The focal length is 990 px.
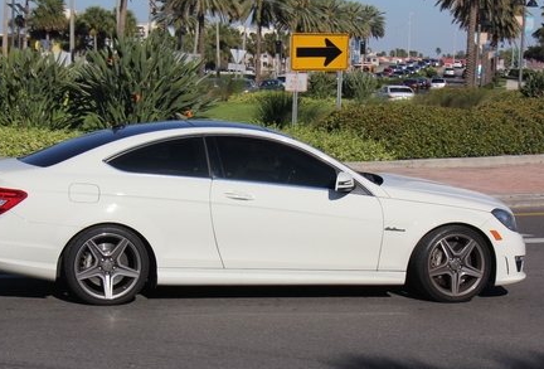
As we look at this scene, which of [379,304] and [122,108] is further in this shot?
[122,108]

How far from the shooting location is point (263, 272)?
314 inches

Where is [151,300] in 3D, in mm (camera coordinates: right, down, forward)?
(-1006, 969, 8237)

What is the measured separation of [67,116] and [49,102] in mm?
430

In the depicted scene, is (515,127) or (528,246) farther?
(515,127)

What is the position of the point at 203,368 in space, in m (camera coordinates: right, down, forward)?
(-0.44, 1.19, 6.34)

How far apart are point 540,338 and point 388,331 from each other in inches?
45.2

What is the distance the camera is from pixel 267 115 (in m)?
22.2

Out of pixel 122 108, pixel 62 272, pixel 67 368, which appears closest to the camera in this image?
pixel 67 368

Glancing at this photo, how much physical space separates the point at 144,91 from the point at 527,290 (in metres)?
10.8

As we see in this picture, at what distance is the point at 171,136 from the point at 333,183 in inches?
54.5

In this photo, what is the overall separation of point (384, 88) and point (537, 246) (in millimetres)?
45421

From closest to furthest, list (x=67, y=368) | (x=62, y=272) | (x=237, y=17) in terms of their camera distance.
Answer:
(x=67, y=368), (x=62, y=272), (x=237, y=17)

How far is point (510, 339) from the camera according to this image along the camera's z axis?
732cm

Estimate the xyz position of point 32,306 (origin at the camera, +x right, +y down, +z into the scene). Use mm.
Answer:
(-1917, 976, 7882)

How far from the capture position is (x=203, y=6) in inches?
2663

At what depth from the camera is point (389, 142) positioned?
19447 mm

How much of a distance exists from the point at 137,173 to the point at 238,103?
35.0m

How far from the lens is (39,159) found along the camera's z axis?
8223 mm

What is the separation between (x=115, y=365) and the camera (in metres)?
6.34

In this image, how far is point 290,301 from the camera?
329 inches

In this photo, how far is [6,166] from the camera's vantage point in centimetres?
807

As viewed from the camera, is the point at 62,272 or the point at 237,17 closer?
the point at 62,272
